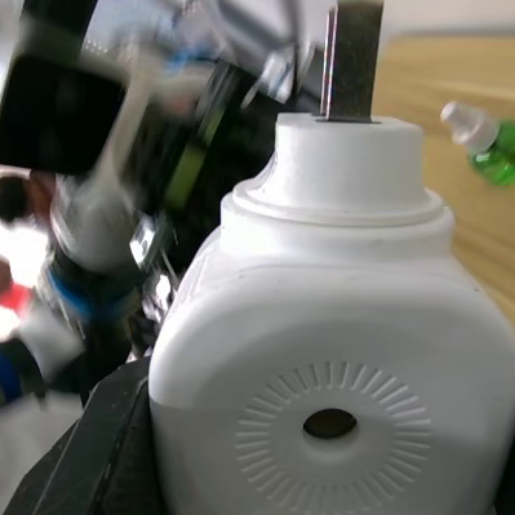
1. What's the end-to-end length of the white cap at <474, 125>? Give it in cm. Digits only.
4.3
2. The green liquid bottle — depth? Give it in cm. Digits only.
36.4
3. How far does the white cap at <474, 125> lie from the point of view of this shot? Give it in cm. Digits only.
35.5
